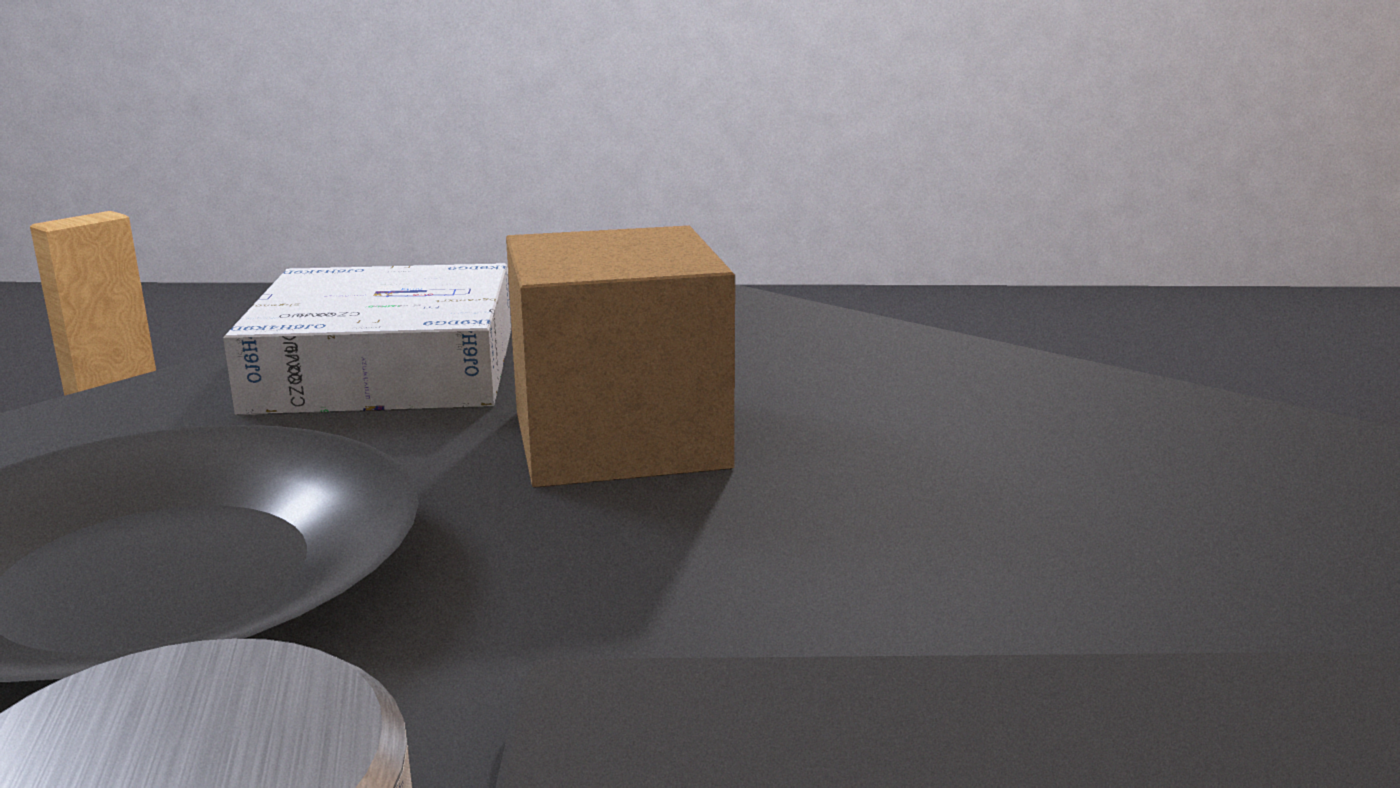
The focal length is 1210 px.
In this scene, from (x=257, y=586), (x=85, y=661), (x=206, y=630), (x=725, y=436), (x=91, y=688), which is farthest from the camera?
(x=725, y=436)

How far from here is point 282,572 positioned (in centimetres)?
34.4

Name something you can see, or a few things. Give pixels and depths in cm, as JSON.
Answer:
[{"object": "box", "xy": [622, 354], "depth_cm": 39.4}]

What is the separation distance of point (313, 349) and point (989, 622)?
0.896ft

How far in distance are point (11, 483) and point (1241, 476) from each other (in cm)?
39.8

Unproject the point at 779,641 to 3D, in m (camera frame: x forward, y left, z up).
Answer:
(0.317, -0.021, -0.065)

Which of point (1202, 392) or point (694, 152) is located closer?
point (1202, 392)

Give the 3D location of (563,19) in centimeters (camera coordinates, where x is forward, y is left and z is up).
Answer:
(343.7, 38.8, 106.3)

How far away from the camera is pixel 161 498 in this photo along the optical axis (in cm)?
38.5

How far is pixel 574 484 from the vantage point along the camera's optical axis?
408 millimetres

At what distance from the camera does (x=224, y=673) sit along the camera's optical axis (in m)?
0.243

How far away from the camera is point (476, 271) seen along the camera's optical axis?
21.24 inches

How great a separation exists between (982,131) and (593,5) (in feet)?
3.852

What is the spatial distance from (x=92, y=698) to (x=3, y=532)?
15.1 cm

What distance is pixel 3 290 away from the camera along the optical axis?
12.052 feet

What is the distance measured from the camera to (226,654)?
0.819ft

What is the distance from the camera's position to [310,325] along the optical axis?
466mm

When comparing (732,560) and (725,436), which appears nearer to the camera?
(732,560)
